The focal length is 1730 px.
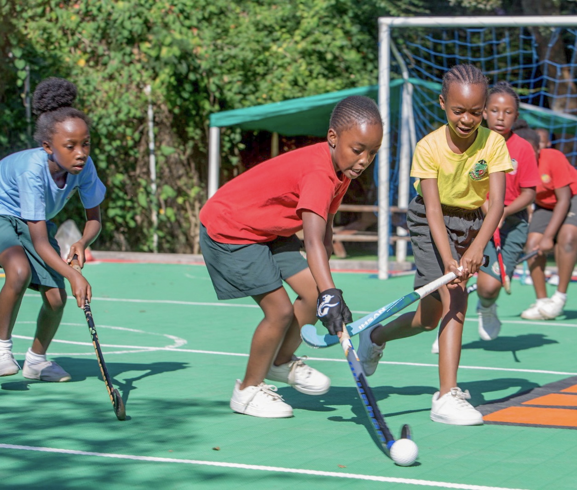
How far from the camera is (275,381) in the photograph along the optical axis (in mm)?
9926

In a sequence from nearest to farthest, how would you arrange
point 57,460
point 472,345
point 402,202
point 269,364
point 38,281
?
1. point 57,460
2. point 269,364
3. point 38,281
4. point 472,345
5. point 402,202

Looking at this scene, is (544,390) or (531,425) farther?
(544,390)

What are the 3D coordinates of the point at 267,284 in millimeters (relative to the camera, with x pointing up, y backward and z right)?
(-193, -8366, -104)

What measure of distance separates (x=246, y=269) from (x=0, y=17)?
64.0 ft

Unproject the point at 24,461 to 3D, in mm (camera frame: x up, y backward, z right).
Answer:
(-882, -7022, -1072)

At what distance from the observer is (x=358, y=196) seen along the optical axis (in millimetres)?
32020

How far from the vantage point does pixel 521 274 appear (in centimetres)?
2165

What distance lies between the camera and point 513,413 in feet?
28.8

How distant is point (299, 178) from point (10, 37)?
19.7m

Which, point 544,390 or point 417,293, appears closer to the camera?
point 417,293

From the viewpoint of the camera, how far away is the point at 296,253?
8796 millimetres

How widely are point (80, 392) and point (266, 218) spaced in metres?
1.86

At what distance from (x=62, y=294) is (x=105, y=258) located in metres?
17.0

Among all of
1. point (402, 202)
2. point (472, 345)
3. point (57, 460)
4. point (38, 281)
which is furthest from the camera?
point (402, 202)

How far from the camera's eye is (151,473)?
6.75m

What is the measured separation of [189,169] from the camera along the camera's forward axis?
2913 cm

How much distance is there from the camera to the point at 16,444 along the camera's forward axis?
7533 millimetres

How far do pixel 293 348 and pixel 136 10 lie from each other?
62.6 feet

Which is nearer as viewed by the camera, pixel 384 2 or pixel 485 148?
pixel 485 148

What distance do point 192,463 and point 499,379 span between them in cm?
394

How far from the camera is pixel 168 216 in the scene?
2821 centimetres

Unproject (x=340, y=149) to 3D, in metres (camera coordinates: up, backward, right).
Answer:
(0.43, -7.85, 0.24)
